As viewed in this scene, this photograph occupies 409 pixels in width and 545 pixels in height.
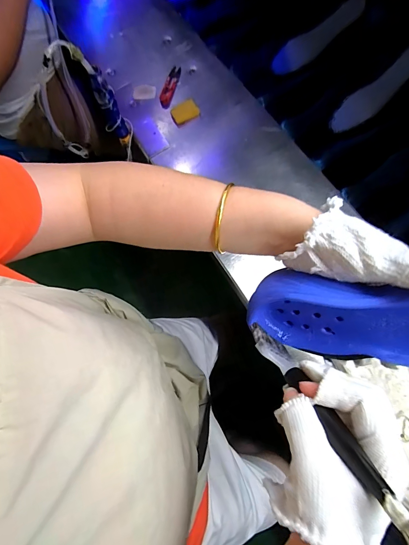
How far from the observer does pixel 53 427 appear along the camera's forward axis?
166 mm

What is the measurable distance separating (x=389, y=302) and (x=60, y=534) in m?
0.245

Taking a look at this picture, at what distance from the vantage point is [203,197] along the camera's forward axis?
0.270 m

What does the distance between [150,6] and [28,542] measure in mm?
966

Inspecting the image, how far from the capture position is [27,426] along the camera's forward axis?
0.155 m

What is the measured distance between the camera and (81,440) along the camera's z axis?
178 millimetres

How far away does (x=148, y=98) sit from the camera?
673 millimetres

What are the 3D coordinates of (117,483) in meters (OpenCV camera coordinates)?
(-0.056, 0.137, 0.187)

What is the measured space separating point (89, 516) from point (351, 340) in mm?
236

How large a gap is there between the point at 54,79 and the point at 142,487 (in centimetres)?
96.9

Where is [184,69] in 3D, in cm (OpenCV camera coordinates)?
(-4.4, -42.4, 68.8)

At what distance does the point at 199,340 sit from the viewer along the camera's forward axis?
2.049 ft

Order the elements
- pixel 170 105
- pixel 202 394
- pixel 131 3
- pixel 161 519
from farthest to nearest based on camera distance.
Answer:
pixel 131 3
pixel 170 105
pixel 202 394
pixel 161 519

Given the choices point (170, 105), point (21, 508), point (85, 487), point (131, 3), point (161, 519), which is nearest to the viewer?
point (21, 508)

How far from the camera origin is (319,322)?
0.277 m

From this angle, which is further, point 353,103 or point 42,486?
point 353,103

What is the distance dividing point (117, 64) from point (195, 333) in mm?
624

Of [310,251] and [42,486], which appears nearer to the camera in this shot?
[42,486]

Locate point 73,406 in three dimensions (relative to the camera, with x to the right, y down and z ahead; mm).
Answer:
(-80, 83, 180)

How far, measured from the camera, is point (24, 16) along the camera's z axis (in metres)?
0.685

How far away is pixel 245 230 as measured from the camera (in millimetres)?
262

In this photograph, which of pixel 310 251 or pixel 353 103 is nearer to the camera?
pixel 310 251

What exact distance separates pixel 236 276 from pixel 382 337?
0.279 metres
